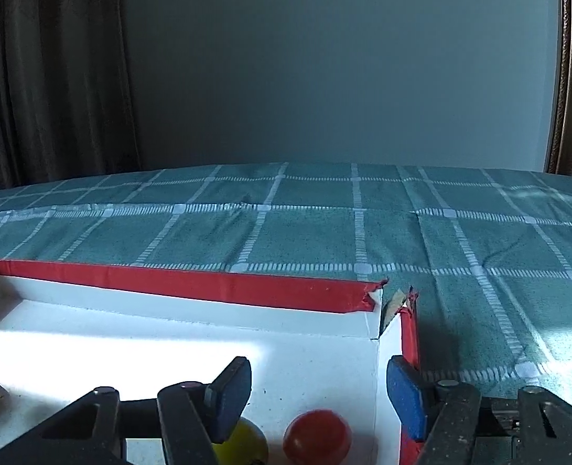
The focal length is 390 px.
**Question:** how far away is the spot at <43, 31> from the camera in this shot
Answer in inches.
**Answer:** I'd say 33.3 in.

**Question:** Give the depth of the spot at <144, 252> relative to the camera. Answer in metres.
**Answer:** Its depth is about 0.324 m.

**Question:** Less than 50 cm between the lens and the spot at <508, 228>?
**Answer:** yes

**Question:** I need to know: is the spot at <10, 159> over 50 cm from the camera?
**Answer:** yes

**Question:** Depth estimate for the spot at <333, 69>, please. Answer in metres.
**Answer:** 0.935 m from the camera.

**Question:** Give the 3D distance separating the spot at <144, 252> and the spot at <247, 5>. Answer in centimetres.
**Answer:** Just about 88.1 cm.

